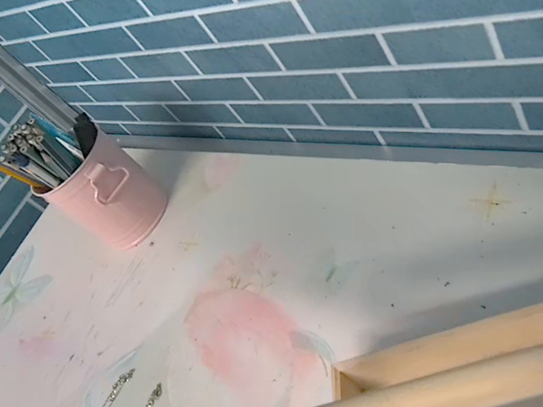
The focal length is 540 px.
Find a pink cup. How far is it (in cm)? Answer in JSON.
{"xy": [113, 197], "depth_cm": 59.7}
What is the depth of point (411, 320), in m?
0.422
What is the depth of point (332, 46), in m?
0.477
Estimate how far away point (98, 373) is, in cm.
54.3
